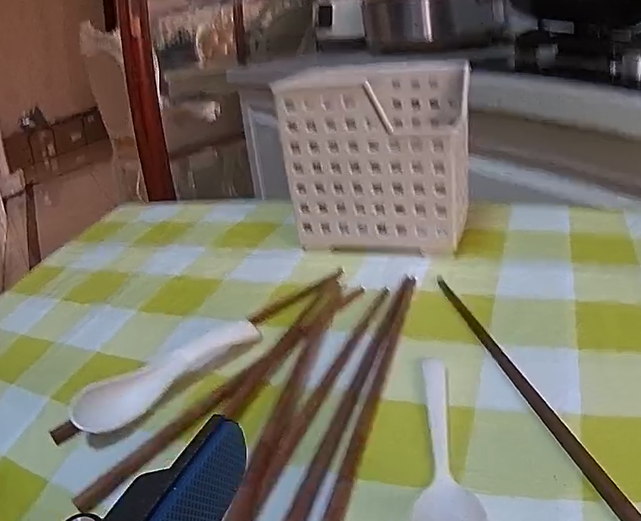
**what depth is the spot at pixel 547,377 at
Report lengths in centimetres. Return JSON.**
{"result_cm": 26.7}

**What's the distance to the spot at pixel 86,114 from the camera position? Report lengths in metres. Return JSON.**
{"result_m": 5.351}

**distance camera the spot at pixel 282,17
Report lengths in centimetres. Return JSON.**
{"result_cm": 161.4}

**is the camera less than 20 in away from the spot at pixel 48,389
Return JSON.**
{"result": true}

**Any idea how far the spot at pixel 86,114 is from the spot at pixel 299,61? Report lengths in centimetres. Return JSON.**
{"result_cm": 500.6}

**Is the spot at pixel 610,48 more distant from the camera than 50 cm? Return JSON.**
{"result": true}

